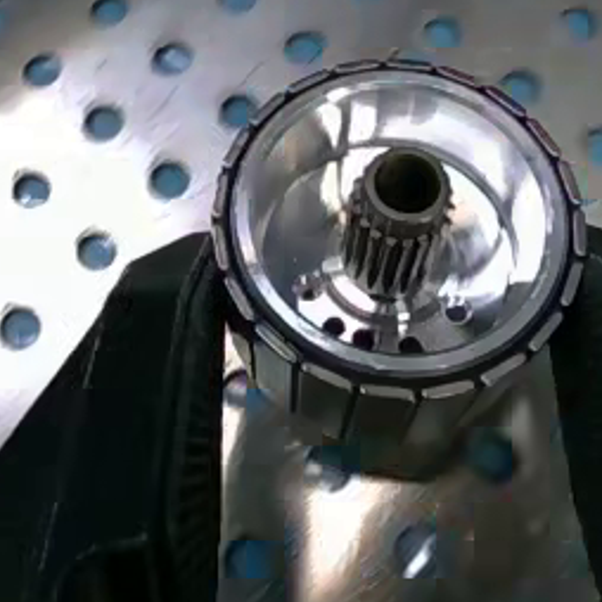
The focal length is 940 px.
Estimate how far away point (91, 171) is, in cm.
14.3
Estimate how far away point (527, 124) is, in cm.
9.4
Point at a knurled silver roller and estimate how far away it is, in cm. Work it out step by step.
Location: (396, 221)
Edge pixels: (254, 120), (519, 368)
Apparent size = √((519 - 254)² + (368 - 120)²) = 363 px
Actual size ≈ 3.6 cm
Distance = focal length · actual size / apparent size = 940 · 3.6 / 363 = 9.3 cm
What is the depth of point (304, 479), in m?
0.119
